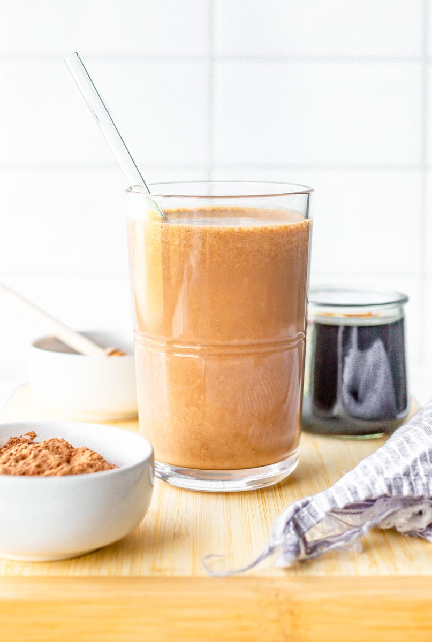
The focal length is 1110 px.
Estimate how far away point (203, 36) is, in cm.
74.2
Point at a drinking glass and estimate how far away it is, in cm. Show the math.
Location: (219, 327)
Opposite edges: (219, 183), (221, 489)
Span in the image = √((221 − 219)² + (489 − 183)²) = 306 px
Physical span ≈ 14.2 cm
Distance from the camera = focal length × physical span / span in the image = 1110 × 14.2 / 306 = 51.5 cm
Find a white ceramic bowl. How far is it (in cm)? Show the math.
Location: (84, 379)
Opposite edges: (28, 363), (135, 392)
Span in the image = √((135 − 28)² + (392 − 363)²) = 111 px
Physical span ≈ 6.2 cm
Distance from the camera = focal length × physical span / span in the image = 1110 × 6.2 / 111 = 62.0 cm
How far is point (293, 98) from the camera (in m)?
0.754
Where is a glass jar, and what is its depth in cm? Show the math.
Location: (355, 362)
Opposite edges: (354, 434), (356, 288)
Span in the image = √((356 − 354)² + (434 − 288)²) = 146 px
Physical span ≈ 7.9 cm
Distance from the camera = focal length × physical span / span in the image = 1110 × 7.9 / 146 = 60.1 cm
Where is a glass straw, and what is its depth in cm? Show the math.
Location: (105, 123)
Opposite edges: (70, 56), (160, 214)
Span in the image = √((160 − 70)² + (214 − 56)²) = 182 px
Physical span ≈ 8.6 cm
Distance from the camera = focal length × physical span / span in the image = 1110 × 8.6 / 182 = 52.5 cm
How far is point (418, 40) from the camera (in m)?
0.752
